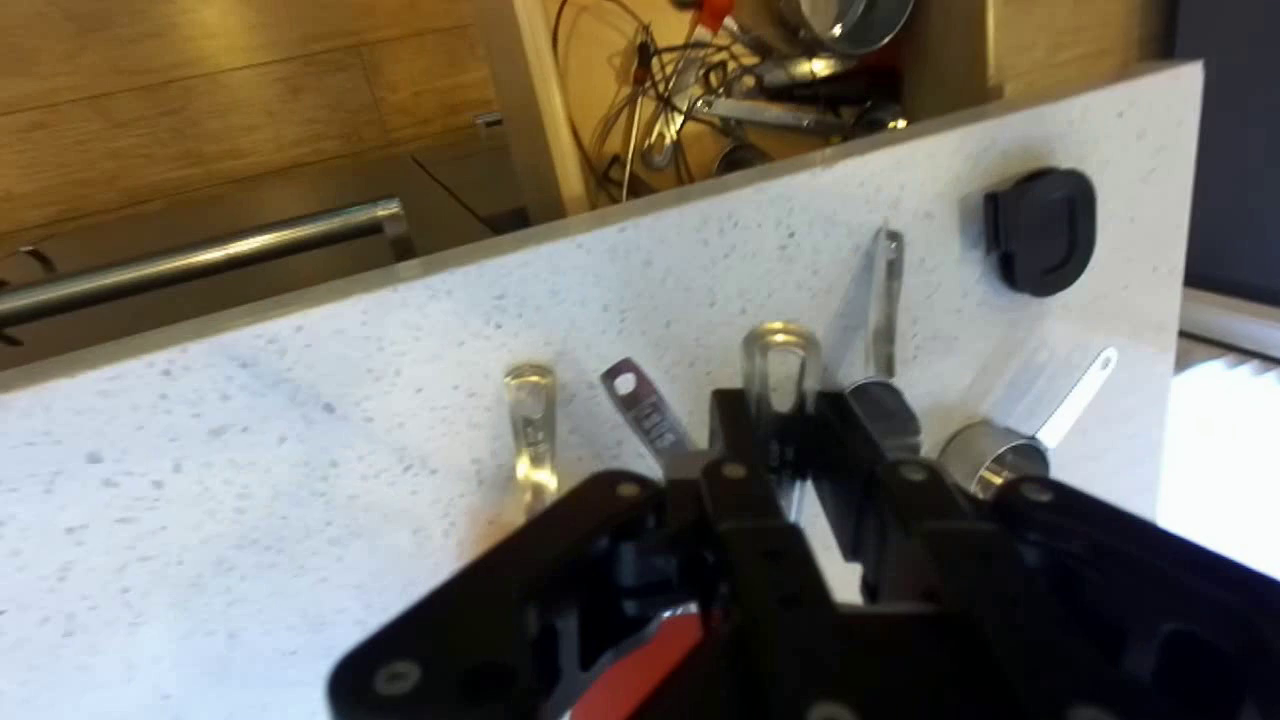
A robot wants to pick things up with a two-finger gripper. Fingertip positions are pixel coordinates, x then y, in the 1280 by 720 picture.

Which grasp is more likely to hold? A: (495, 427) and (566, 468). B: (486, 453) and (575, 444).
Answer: B

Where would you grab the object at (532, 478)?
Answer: [[484, 444], [576, 434]]

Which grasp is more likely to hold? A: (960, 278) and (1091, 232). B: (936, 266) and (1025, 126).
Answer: A

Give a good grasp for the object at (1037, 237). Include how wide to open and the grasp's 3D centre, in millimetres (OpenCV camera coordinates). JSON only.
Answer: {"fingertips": [[1001, 310], [1060, 143]], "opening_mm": 84, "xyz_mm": [193, -67, 368]}

